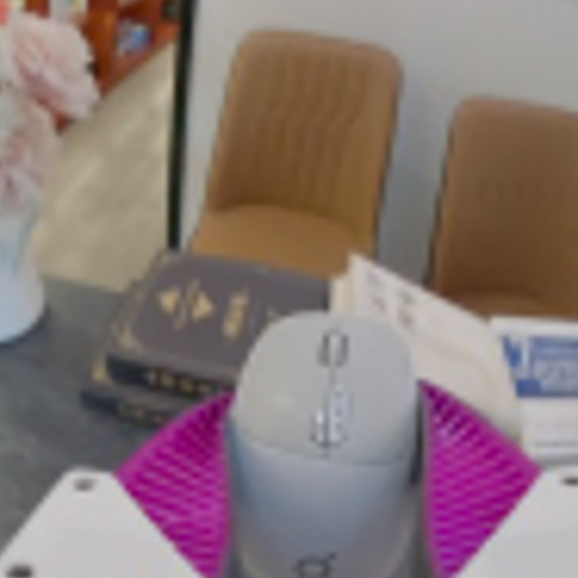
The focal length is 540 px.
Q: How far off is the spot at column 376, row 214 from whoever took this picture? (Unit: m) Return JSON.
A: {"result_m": 1.271}
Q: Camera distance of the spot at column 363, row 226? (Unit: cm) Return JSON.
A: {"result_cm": 128.2}
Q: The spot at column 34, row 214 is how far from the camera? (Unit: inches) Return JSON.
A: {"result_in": 17.6}
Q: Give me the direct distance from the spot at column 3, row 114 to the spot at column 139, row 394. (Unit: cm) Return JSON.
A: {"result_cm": 26.7}
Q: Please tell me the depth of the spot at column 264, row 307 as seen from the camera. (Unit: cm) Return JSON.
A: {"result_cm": 54.3}
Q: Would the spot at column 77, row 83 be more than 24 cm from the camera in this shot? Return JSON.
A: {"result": true}
